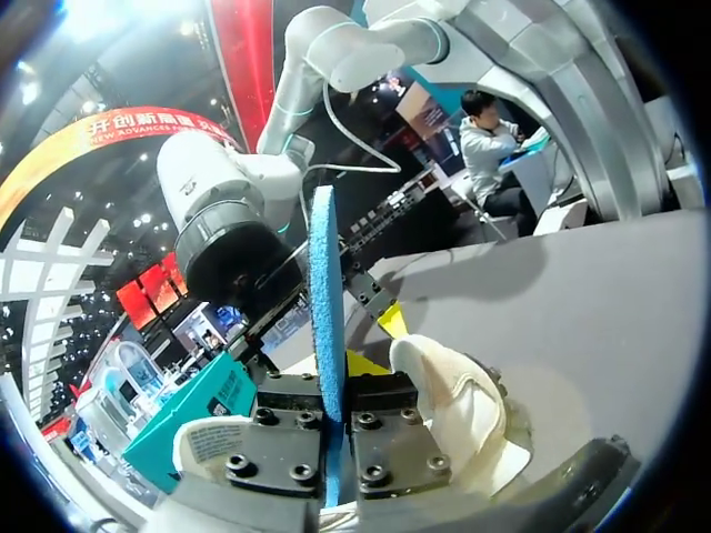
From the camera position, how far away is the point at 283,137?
0.488 meters

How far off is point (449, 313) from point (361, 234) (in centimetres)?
216.4

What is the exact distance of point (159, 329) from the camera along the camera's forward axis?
4.540 m

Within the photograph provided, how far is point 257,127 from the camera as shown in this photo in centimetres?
401.8

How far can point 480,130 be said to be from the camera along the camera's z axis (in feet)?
3.382

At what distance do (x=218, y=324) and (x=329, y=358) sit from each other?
642.7 cm

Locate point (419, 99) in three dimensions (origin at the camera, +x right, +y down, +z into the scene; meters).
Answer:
(1.342, -3.110, 3.443)

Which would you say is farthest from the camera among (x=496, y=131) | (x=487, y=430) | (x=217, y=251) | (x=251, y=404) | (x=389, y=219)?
(x=389, y=219)

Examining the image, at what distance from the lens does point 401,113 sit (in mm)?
3728

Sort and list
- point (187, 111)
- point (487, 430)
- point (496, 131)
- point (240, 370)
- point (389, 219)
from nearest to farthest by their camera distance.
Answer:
point (487, 430)
point (240, 370)
point (496, 131)
point (389, 219)
point (187, 111)

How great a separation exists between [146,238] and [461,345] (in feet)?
23.013

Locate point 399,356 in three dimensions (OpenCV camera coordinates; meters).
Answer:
(0.026, 0.046, 0.110)

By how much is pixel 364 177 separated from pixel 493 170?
1.615 metres

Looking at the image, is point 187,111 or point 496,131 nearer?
point 496,131

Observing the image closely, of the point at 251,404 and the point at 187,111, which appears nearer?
the point at 251,404

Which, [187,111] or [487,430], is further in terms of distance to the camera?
[187,111]

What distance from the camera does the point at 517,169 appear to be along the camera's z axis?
80.0 cm

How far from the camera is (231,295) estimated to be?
0.152 m

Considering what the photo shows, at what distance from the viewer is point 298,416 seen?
0.208 ft

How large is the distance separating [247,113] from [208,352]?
18.160 feet

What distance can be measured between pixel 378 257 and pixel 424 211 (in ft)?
2.622

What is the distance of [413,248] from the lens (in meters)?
2.474

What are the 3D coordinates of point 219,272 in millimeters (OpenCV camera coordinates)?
(-78, 4, 128)
